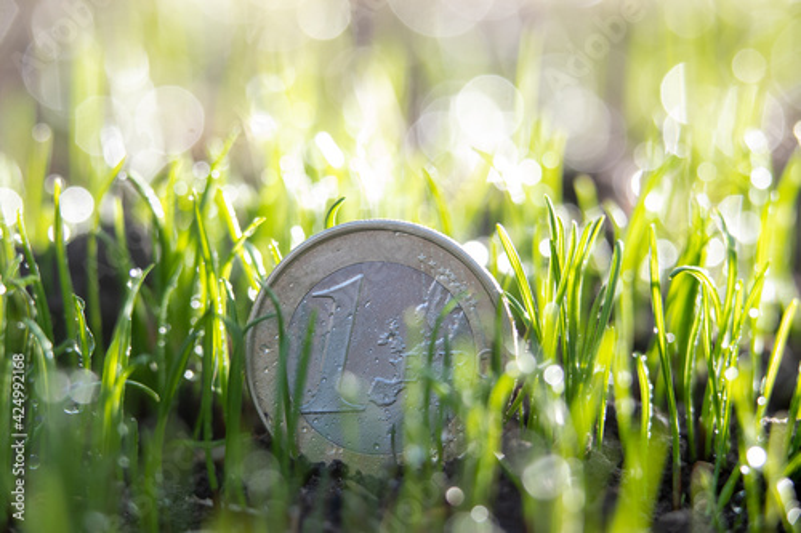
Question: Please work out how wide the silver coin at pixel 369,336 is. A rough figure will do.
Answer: About 2cm.

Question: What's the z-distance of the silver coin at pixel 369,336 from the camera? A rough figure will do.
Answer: About 10cm.

